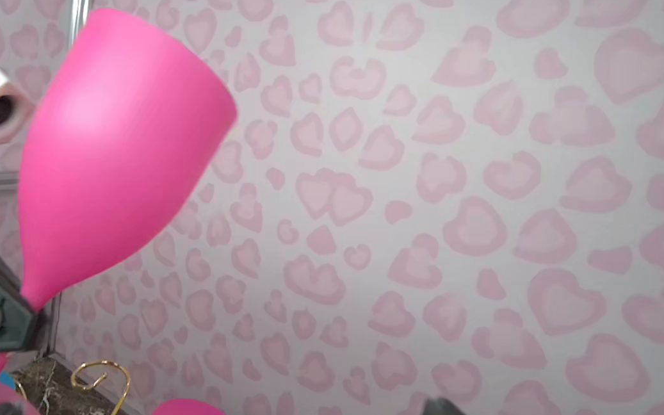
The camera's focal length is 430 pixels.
Point column 351, row 41 closer than point column 136, row 4?
Answer: Yes.
how far apart point column 351, row 41 and point column 97, row 121
Tell me briefly.
Answer: Around 56.6cm.
Point column 97, row 121 and point column 261, row 262: which is further from the camera? Answer in a sentence.
Answer: It's point column 261, row 262.
Between point column 261, row 262 and point column 136, row 4, how far is it? Answer in a sentence.
Answer: The distance is about 54.2cm.
What depth does the camera see point column 479, row 196 at? Answer in a sentence.
Answer: That's 63.1cm.
If I'm looking through this camera, how far away is point column 647, row 392? Tell me briefly.
Answer: Depth: 59.3cm.
